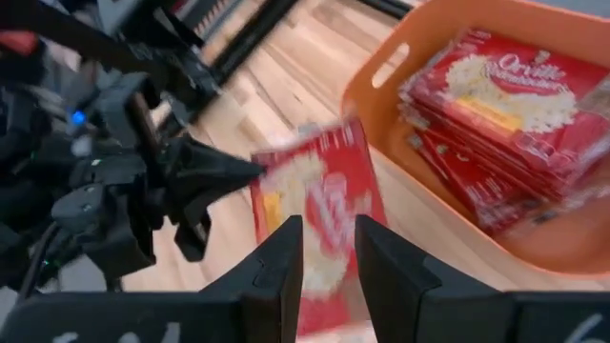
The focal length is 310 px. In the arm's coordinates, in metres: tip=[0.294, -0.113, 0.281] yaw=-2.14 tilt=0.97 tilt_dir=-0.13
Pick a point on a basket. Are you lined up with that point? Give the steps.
Basket: pixel (564, 248)
Spot straight below the gripper: (454, 297)
Error right in the picture: about 0.105 m
Error up in the picture: about 0.036 m
Picture right, in the arm's axes = (cos(yaw), sin(yaw)) = (cos(-2.14), sin(-2.14)) = (-0.539, -0.842)
Picture up, in the arm's axes = (-sin(yaw), cos(yaw)) = (0.842, -0.539)
Move = error right * picture right + error up * picture up = 0.105 * (-0.539, -0.842) + 0.036 * (0.842, -0.539) = (-0.026, -0.108) m
New position = tip + move = (0.294, -0.113) + (-0.026, -0.108) = (0.268, -0.221) m
Length of the move = sqrt((-0.026)^2 + (-0.108)^2) = 0.111 m
Lined up (within 0.02 m)? 0.111 >= 0.02, so no
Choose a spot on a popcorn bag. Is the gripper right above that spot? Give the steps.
Popcorn bag: pixel (316, 185)
Spot straight below the gripper: (454, 297)
Error right in the picture: about -0.059 m
Error up in the picture: about 0.069 m
Picture right, in the arm's axes = (cos(yaw), sin(yaw)) = (cos(-2.14), sin(-2.14)) = (-0.539, -0.842)
Picture up, in the arm's axes = (-sin(yaw), cos(yaw)) = (0.842, -0.539)
Move = error right * picture right + error up * picture up = -0.059 * (-0.539, -0.842) + 0.069 * (0.842, -0.539) = (0.090, 0.012) m
New position = tip + move = (0.294, -0.113) + (0.090, 0.012) = (0.384, -0.101) m
Length of the move = sqrt(0.090^2 + 0.012^2) = 0.091 m
Lined up (within 0.02 m)? 0.091 >= 0.02, so no
